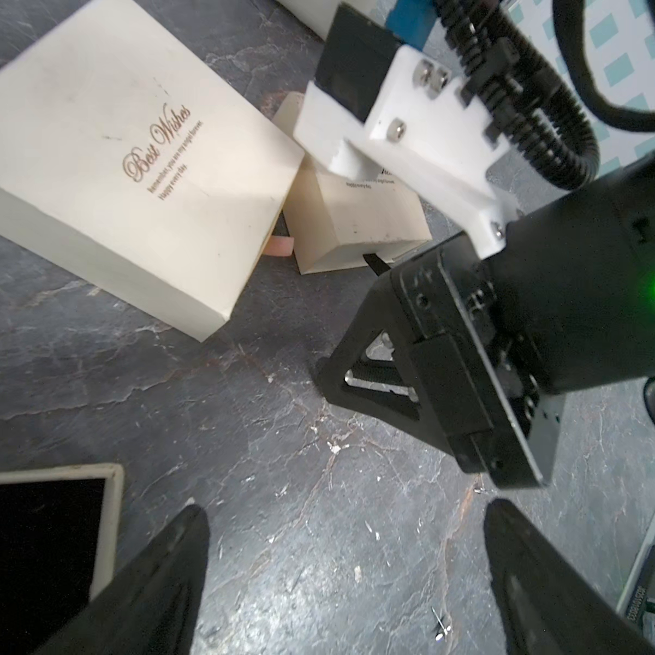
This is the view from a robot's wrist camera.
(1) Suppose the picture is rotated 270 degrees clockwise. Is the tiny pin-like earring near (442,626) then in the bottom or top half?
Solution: top
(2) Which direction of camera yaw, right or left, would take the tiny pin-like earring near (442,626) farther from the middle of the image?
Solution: left
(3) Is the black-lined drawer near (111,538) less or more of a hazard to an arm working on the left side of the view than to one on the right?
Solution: more
